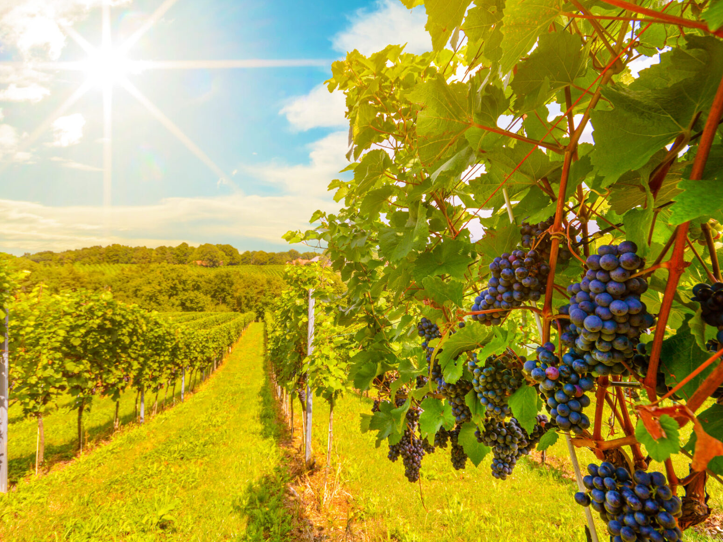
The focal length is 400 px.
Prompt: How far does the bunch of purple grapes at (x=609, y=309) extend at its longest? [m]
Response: Around 0.16 m, longest side.

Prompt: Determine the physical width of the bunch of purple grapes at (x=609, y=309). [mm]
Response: My estimate is 108 mm.

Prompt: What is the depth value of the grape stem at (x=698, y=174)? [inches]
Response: Maybe 18 in.

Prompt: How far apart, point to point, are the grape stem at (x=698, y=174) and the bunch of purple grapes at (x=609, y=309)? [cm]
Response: roughly 18 cm

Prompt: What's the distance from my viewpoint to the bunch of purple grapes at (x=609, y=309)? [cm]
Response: The bunch of purple grapes at (x=609, y=309) sits about 49 cm away.

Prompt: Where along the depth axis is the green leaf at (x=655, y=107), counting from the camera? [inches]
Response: Around 19 in.

